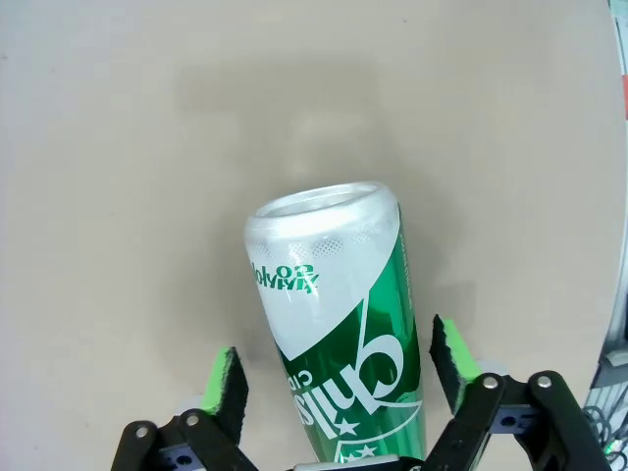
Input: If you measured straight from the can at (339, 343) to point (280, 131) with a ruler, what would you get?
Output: 8 centimetres
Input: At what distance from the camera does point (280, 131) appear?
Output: 14 centimetres
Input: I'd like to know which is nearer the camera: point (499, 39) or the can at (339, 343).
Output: the can at (339, 343)
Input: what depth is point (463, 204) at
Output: 15 centimetres
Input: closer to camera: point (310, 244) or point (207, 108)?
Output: point (310, 244)
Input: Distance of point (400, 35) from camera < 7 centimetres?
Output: no
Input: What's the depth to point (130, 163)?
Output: 13 centimetres
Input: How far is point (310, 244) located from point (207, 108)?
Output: 8 centimetres
